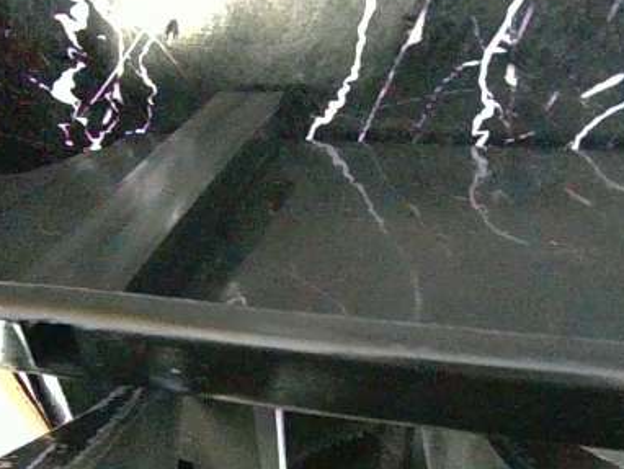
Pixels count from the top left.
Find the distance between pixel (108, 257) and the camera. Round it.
8 centimeters
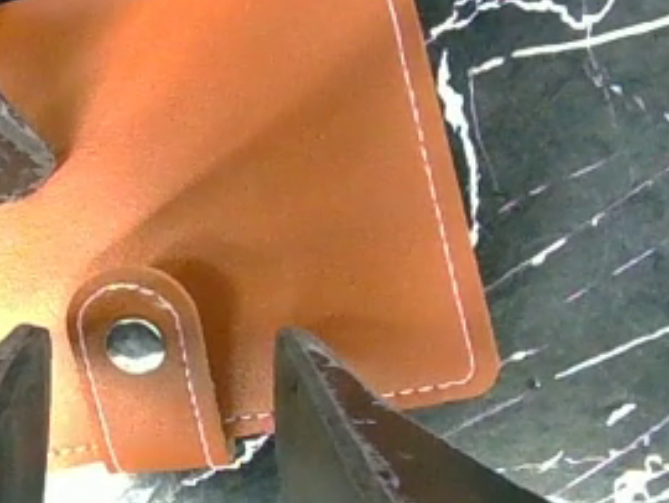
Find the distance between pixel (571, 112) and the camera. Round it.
17 centimeters
